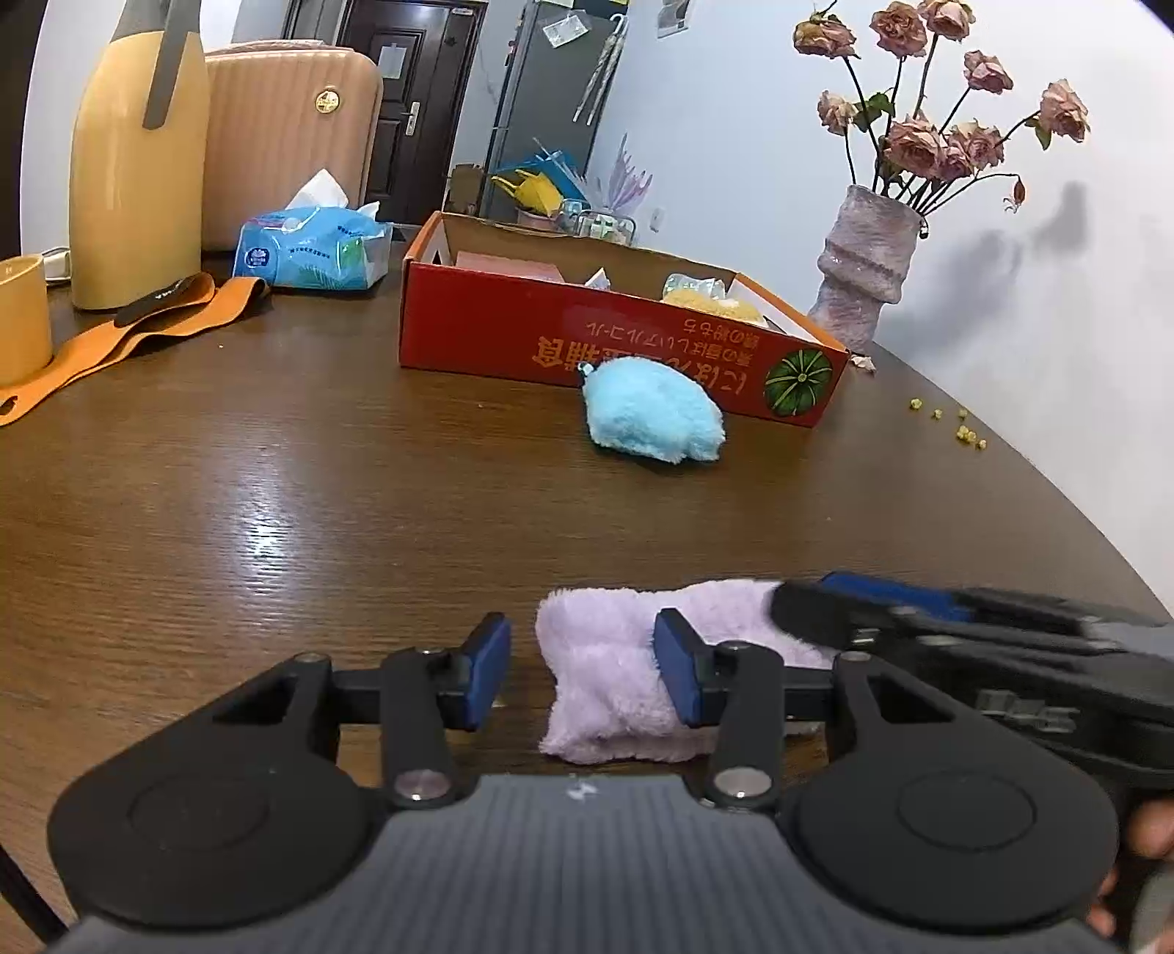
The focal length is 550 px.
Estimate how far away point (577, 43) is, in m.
2.25
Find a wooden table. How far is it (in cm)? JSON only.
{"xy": [294, 478], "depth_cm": 22.4}
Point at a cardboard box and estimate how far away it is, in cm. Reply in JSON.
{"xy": [588, 323], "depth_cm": 33.3}
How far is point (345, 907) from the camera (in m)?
0.04
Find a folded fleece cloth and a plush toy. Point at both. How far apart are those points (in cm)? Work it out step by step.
Folded fleece cloth: pixel (617, 661), depth ≈ 14.1 cm
Plush toy: pixel (654, 412), depth ≈ 29.2 cm
Difference in the image plane ≈ 9.2 cm
Depth difference = 29.2 - 14.1 = 15.1 cm
Distance = √(difference in the image plane² + depth difference²) = √(9.2² + 15.1²) = 17.7 cm
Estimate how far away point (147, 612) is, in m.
0.14
